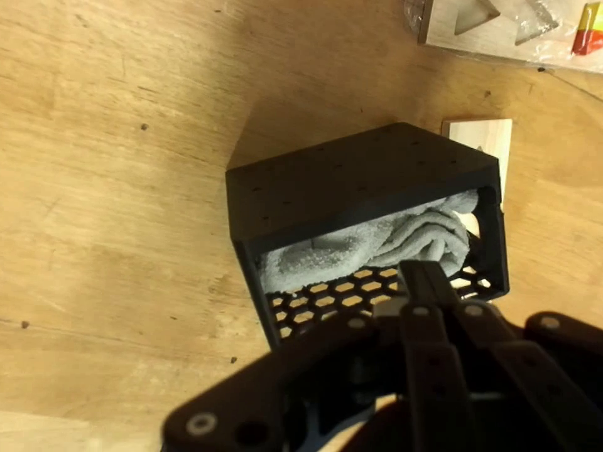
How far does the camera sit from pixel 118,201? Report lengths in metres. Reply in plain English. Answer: 0.325 m from the camera.
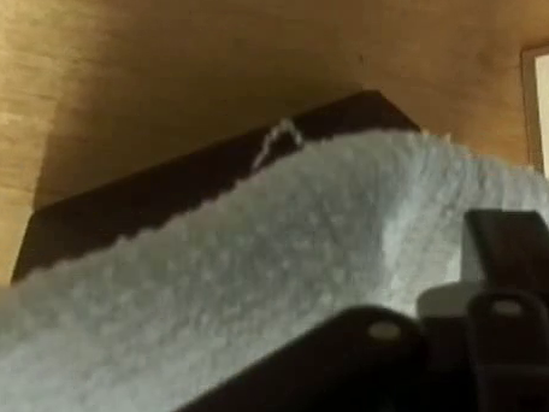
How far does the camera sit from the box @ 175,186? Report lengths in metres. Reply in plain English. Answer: 0.314 m from the camera.
